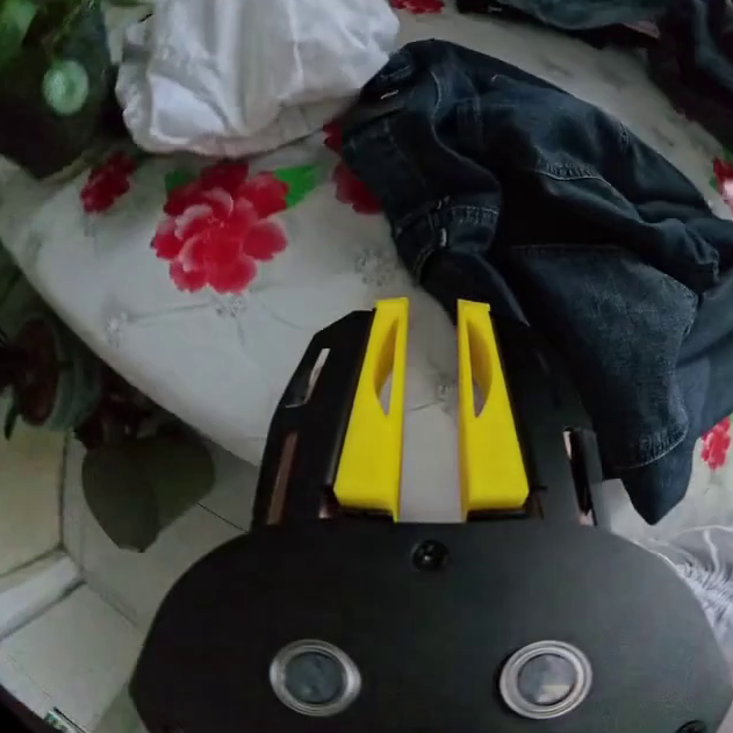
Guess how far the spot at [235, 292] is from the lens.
0.284 meters.

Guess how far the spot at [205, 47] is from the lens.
0.185 meters.

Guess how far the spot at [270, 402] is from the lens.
0.281 meters.

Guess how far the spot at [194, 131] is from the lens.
0.212 meters.

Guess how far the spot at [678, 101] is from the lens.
0.266 meters.

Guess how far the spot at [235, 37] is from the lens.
0.187 meters.

